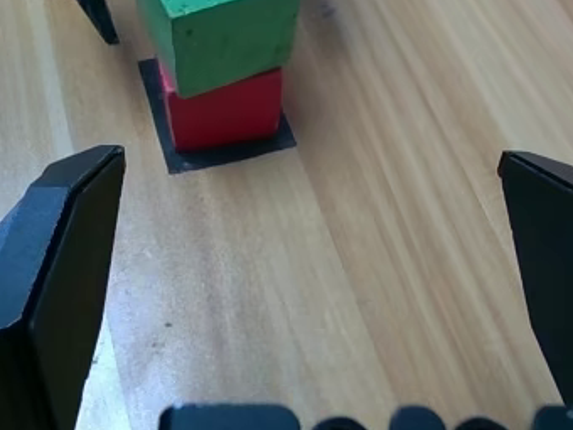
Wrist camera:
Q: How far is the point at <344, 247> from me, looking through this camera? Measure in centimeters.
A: The point at <344, 247> sits about 23.6 cm away.
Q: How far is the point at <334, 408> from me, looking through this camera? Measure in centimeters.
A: The point at <334, 408> sits about 21.3 cm away.
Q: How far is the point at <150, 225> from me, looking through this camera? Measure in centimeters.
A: The point at <150, 225> sits about 23.3 cm away.
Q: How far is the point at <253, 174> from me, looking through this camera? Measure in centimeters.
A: The point at <253, 174> sits about 24.4 cm away.
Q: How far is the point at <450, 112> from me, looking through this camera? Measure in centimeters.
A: The point at <450, 112> sits about 26.2 cm away.
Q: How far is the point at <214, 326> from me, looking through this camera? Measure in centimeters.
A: The point at <214, 326> sits about 22.0 cm away.
